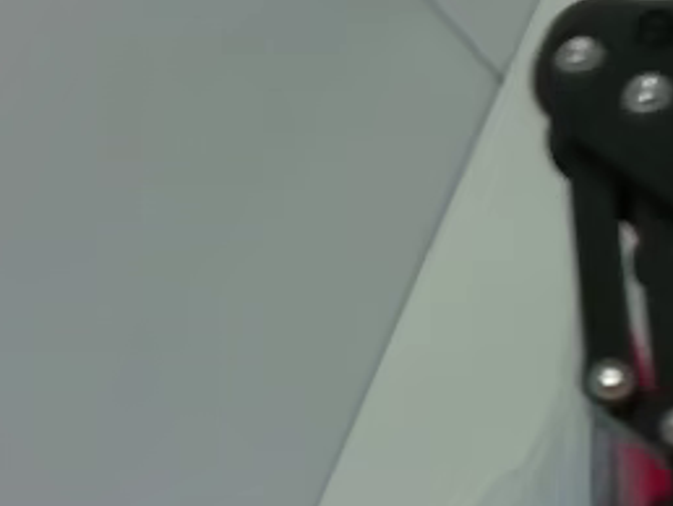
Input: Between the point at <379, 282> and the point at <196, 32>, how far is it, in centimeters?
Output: About 13.0 cm, straight-line.
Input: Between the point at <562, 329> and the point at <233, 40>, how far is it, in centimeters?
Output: About 17.4 cm, straight-line.
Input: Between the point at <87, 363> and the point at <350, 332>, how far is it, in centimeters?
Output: About 13.5 cm, straight-line.
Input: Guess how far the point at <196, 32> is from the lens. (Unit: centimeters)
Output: The depth is 61.0 cm.
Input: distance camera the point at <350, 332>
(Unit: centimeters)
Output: That's 63.9 cm.
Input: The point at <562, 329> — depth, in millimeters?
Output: I'd estimate 563 mm.
